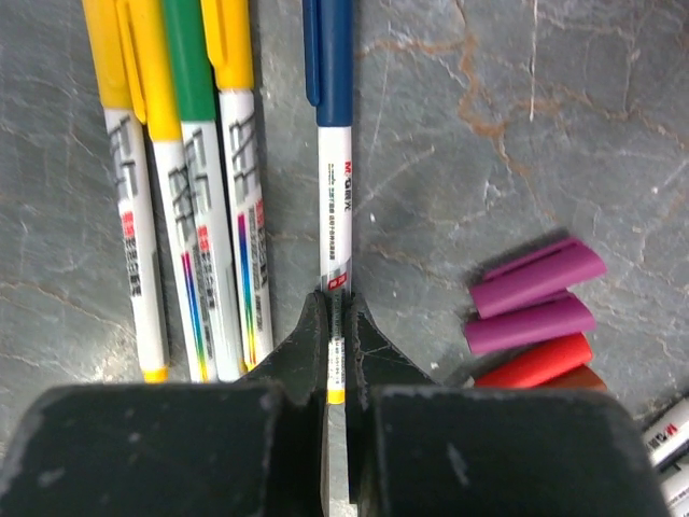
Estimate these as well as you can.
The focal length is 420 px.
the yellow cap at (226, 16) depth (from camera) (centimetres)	11
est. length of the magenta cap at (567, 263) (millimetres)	39
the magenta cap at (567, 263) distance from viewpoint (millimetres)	133
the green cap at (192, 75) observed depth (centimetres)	12
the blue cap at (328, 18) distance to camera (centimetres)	11
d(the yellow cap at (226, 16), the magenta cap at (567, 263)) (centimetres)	12
